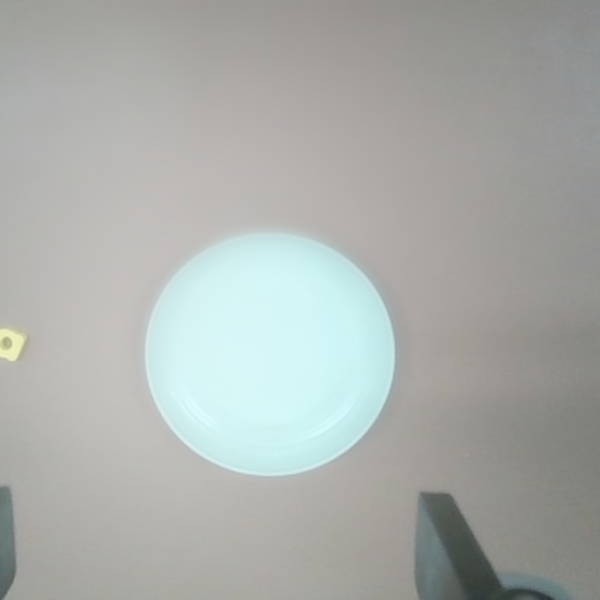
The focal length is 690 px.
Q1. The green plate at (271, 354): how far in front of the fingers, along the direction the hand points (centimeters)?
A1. 39.6 centimeters from the fingertips.

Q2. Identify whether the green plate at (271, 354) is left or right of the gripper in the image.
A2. The answer is right.

